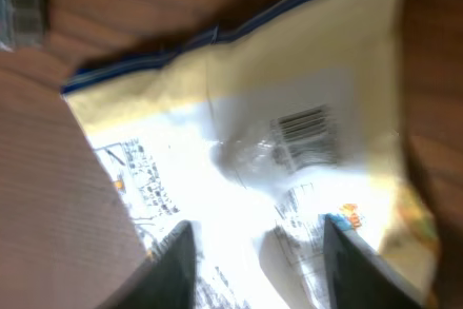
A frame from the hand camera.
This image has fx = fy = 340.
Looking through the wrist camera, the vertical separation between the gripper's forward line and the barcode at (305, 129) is 0.012 m up.
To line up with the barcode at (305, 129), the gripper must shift right.
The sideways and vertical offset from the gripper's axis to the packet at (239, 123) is 0.004 m to the left and 0.014 m up.
